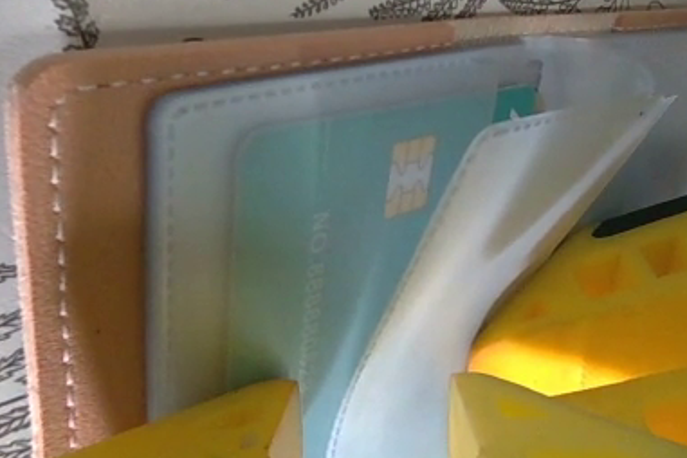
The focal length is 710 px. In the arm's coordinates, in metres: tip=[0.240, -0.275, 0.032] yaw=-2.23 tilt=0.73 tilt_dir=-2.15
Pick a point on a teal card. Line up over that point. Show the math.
Teal card: pixel (323, 244)
Where the gripper would land: (318, 366)
Error right in the picture: about 0.000 m
Error up in the picture: about 0.021 m
Picture right, in the arm's axes = (cos(yaw), sin(yaw)) = (cos(-2.23), sin(-2.23)) = (-0.612, -0.790)
Picture up, in the arm's axes = (-sin(yaw), cos(yaw)) = (0.790, -0.612)
Move = error right * picture right + error up * picture up = 0.000 * (-0.612, -0.790) + 0.021 * (0.790, -0.612) = (0.017, -0.013) m
Target = tip + move = (0.240, -0.275) + (0.017, -0.013) = (0.257, -0.288) m
Distance to move = sqrt(0.017^2 + (-0.013)^2) = 0.021 m
Lined up to begin with (within 0.02 m)? 0.021 >= 0.02, so no
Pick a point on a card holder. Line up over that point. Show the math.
Card holder: pixel (71, 244)
Where the gripper would land: (318, 366)
Error right in the picture: about -0.030 m
Error up in the picture: about 0.032 m
Picture right, in the arm's axes = (cos(yaw), sin(yaw)) = (cos(-2.23), sin(-2.23)) = (-0.612, -0.790)
Picture up, in the arm's axes = (-sin(yaw), cos(yaw)) = (0.790, -0.612)
Move = error right * picture right + error up * picture up = -0.030 * (-0.612, -0.790) + 0.032 * (0.790, -0.612) = (0.044, 0.004) m
Target = tip + move = (0.240, -0.275) + (0.044, 0.004) = (0.284, -0.271) m
Distance to move = sqrt(0.044^2 + 0.004^2) = 0.044 m
Lined up to begin with (within 0.02 m)? 0.044 >= 0.02, so no
